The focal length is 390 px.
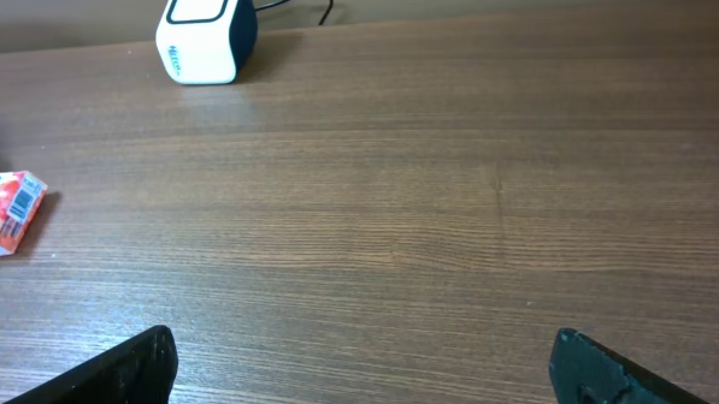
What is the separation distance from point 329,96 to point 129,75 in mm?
286

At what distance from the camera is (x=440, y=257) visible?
0.872 ft

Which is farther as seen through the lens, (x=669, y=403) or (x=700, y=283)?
(x=700, y=283)

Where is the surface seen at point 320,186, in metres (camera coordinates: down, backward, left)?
(-0.012, -0.326, 0.032)

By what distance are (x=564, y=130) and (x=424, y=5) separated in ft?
0.921

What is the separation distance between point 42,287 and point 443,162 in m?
0.324

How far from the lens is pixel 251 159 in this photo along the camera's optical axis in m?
0.361

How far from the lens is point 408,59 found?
1.468ft

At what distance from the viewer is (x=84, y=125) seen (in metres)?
0.438

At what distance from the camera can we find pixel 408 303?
0.247m

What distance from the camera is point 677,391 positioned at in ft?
0.207

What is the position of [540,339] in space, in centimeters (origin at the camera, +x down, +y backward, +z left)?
(7.9, -22.1, -10.4)

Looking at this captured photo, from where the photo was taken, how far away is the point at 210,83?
1.506 ft

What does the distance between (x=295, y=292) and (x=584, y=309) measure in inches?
7.08

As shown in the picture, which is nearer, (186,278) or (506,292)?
(506,292)

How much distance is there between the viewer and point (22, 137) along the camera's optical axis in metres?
0.437

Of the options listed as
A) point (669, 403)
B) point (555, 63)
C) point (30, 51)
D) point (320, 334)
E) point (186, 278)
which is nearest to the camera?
point (669, 403)

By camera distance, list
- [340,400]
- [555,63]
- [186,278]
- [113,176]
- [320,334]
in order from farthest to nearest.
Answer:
[555,63] > [113,176] > [186,278] > [320,334] > [340,400]

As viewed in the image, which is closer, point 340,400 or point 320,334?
point 340,400

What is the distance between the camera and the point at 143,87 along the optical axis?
47.9 centimetres

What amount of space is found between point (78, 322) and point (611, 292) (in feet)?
1.142

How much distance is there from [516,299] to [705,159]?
201 millimetres

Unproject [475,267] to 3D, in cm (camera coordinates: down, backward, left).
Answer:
(4.3, -25.7, -7.7)
